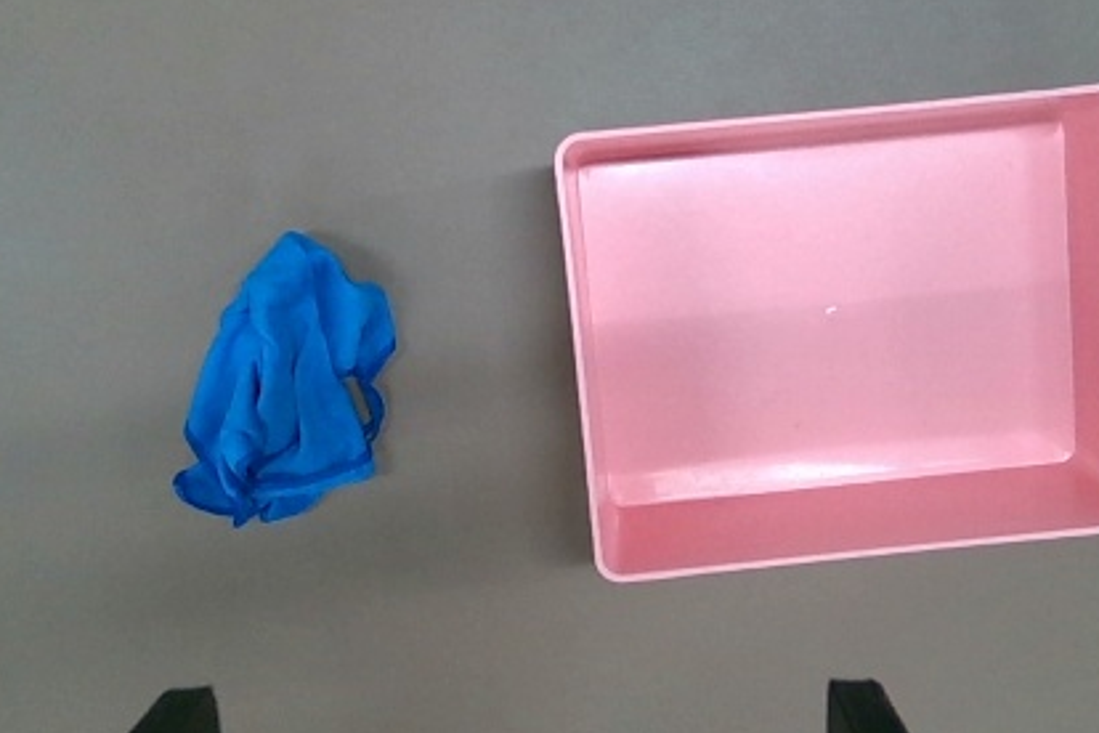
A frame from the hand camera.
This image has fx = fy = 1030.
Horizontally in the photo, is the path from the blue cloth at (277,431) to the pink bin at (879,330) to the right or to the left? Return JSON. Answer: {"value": "right"}
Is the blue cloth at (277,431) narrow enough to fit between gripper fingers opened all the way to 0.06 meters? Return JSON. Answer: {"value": false}
